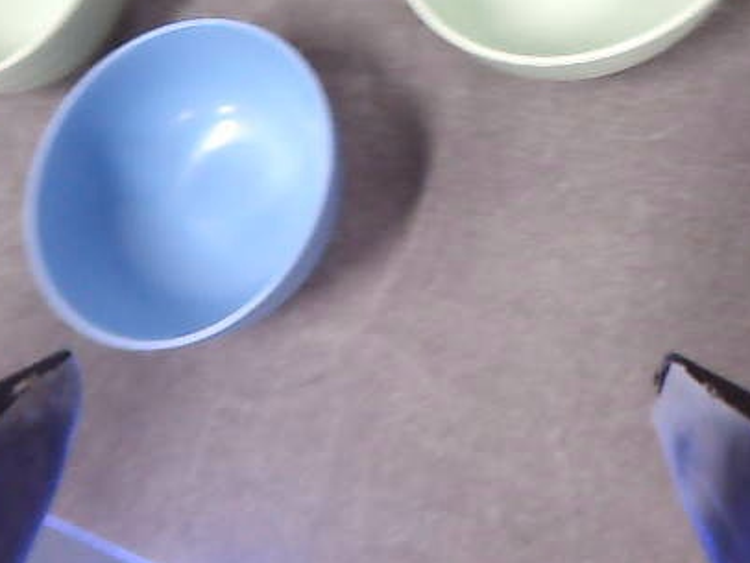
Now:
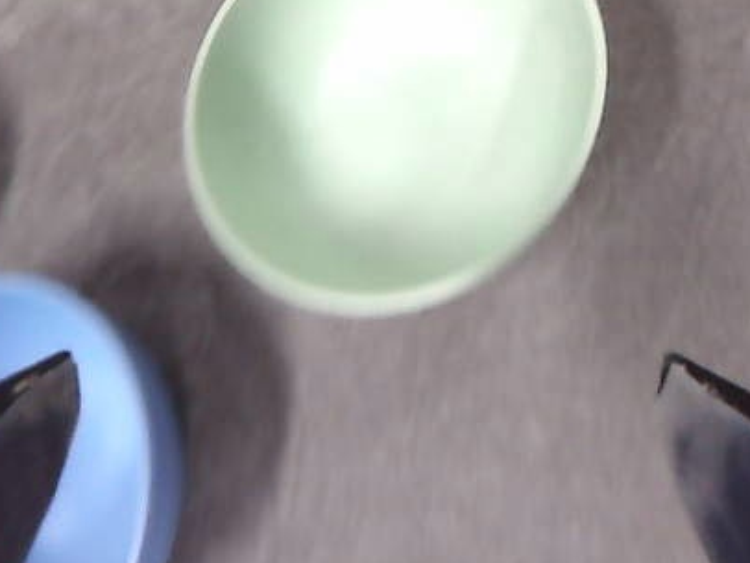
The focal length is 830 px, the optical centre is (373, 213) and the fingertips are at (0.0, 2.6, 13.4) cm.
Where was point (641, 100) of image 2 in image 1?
out of view
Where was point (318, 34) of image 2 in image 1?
out of view
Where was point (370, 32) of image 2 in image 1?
out of view
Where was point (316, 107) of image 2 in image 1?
out of view
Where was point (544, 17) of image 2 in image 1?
out of view
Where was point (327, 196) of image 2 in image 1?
[493, 3]
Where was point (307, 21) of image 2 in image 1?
out of view
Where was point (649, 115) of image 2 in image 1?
out of view
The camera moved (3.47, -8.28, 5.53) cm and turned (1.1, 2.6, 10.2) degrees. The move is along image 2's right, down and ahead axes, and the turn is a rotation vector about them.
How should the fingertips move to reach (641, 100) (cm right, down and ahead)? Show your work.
Same point in image 1: out of view, so can't triangulate
Depth by eye ≈ 28.6 cm
Right of the camera = (x - centre x) × depth / focal length = (641 - 373) × 28.6 / 830 = 9.2 cm
Down from the camera = (y - centre y) × depth / focal length = (100 - 213) × 28.6 / 830 = -3.9 cm
Offset = (right, down, depth) - fingertips = (9.2, -3.9, 28.6) - (0.0, 2.6, 13.4) = (9.2, -6.5, 15.2) cm
Between the fingers? no
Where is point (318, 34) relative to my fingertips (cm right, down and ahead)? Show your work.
Same point in image 1: out of view, so can't triangulate
Depth by eye ≈ 31.1 cm
Right of the camera = (x - centre x) × depth / focal length = (318 - 373) × 31.1 / 830 = -2.1 cm
Down from the camera = (y - centre y) × depth / focal length = (34 - 213) × 31.1 / 830 = -6.7 cm
Offset = (right, down, depth) - fingertips = (-2.1, -6.7, 31.1) - (0.0, 2.6, 13.4) = (-2.1, -9.3, 17.7) cm
Between the fingers? no
